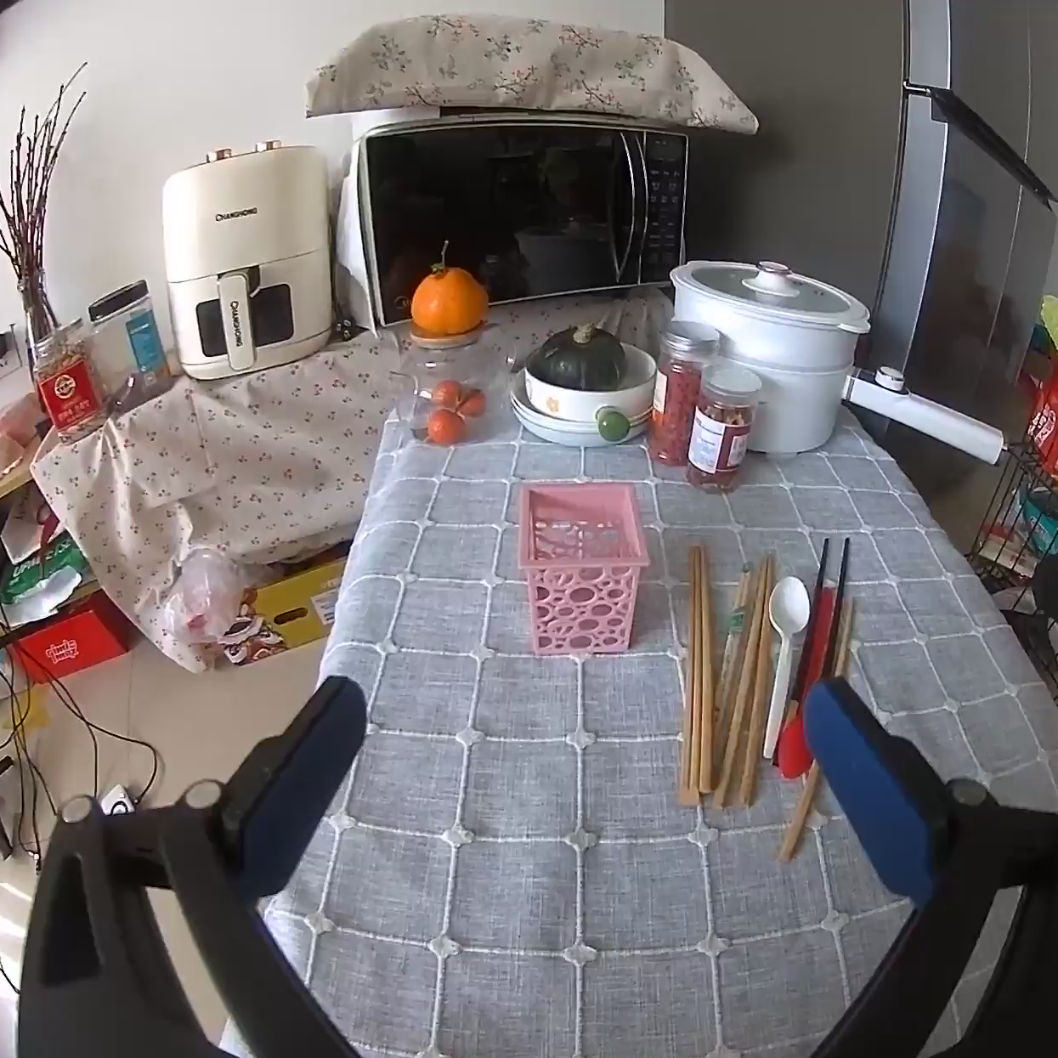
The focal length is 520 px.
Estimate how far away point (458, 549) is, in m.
0.439
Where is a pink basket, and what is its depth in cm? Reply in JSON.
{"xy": [598, 596], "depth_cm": 32.2}
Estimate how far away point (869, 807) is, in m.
0.074
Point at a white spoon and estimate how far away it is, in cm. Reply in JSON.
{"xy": [787, 600], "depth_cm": 39.4}
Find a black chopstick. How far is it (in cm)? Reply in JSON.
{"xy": [829, 661], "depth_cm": 35.1}
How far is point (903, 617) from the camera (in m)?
0.385
